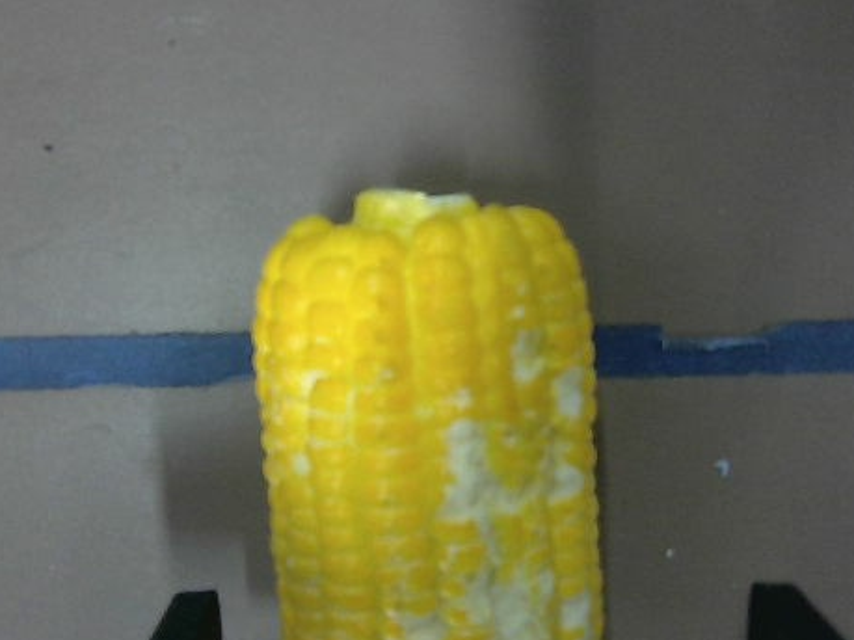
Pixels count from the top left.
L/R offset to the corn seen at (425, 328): 1.0 centimetres to the left
